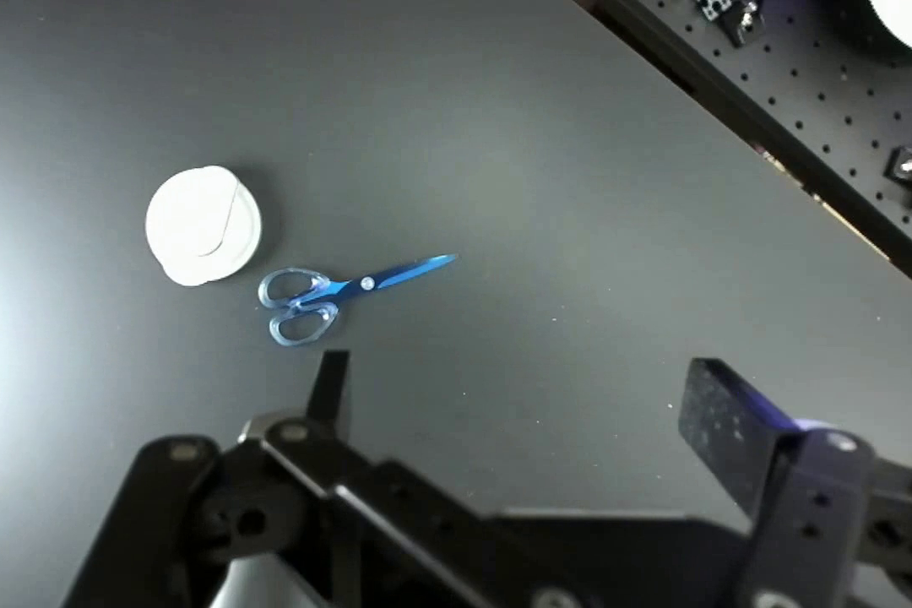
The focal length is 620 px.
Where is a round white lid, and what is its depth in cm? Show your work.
Pixel: (203, 225)
Opposite edges: (151, 250), (254, 199)
Span in pixels = √((254 - 151)² + (250 - 199)²) = 115 px
True span ≈ 8.9 cm
Distance from the camera = focal length · true span / span in pixels = 620 · 8.9 / 115 = 48.0 cm
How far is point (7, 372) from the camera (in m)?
0.492
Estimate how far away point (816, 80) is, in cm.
51.5
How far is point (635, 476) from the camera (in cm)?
51.8
